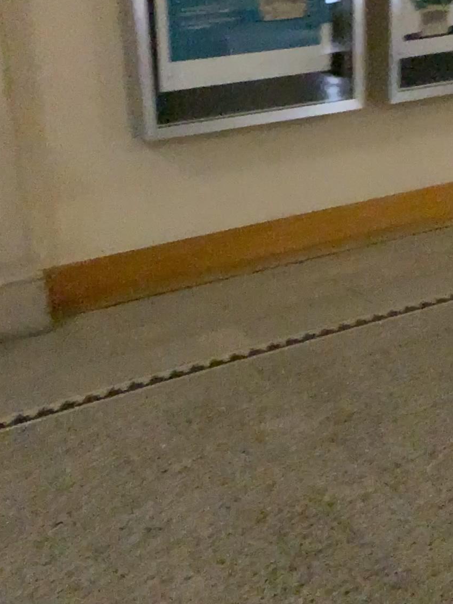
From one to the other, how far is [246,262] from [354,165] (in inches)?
29.2

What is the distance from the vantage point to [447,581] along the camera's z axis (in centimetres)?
211

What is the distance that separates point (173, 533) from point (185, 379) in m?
0.85

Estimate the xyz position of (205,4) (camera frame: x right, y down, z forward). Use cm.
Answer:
(-9, -124, 346)

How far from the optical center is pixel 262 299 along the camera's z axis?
3.73 m

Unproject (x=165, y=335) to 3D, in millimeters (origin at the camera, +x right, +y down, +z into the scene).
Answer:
(-244, 132, 3444)

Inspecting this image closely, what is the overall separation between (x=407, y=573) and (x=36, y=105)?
2.22m

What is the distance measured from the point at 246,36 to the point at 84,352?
1498mm

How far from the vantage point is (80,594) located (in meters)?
2.13

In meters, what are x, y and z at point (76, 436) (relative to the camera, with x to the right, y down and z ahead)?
(-0.48, 0.43, 2.79)

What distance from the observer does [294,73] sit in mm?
3767

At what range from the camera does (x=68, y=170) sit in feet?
11.5

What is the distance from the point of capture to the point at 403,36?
3.97 metres

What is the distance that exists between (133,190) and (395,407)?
1519 millimetres

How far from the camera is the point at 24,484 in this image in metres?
2.57

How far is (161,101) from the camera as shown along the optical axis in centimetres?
353

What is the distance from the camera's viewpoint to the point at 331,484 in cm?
247
